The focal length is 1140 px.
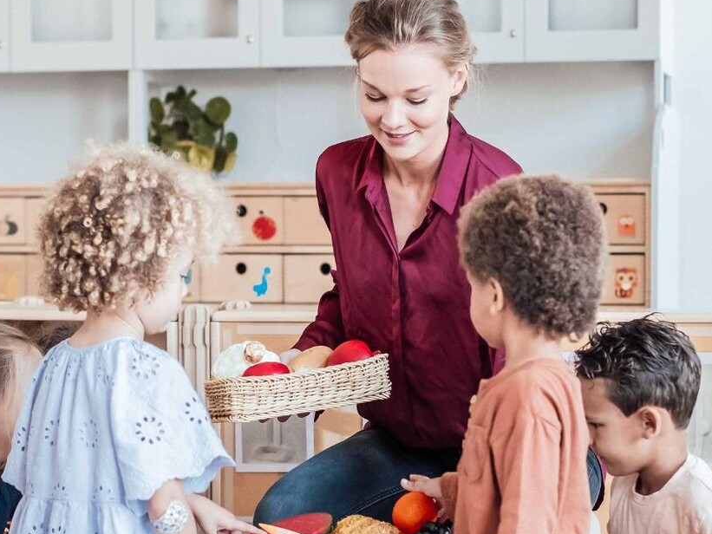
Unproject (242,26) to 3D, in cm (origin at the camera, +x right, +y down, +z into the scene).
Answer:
(-38, -81, 384)

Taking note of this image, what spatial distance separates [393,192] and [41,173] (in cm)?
276

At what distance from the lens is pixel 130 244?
5.07 ft

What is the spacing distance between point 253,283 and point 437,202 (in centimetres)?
206

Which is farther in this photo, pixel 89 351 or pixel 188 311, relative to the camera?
pixel 188 311

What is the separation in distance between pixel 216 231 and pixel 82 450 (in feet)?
1.20

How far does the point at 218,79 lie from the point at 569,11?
1.29 metres

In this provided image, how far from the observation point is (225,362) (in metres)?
1.77

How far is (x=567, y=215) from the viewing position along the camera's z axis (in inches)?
56.8

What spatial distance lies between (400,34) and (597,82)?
8.04 ft

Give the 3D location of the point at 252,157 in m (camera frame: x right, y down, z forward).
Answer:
(-0.38, -0.40, 4.18)

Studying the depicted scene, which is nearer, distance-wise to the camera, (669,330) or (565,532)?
(565,532)

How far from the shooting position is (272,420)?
225 cm

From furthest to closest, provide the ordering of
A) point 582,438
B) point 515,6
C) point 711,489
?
point 515,6 → point 711,489 → point 582,438

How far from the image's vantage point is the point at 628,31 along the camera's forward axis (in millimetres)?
3671

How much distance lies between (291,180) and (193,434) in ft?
8.77

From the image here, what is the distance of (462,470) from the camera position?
1.44m

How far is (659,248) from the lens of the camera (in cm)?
360

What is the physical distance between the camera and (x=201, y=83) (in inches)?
164

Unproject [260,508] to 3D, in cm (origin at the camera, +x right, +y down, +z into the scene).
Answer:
(-15, 38, 177)

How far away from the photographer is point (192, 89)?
415 cm

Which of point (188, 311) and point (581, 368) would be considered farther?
point (188, 311)

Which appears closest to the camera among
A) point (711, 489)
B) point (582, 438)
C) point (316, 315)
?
point (582, 438)
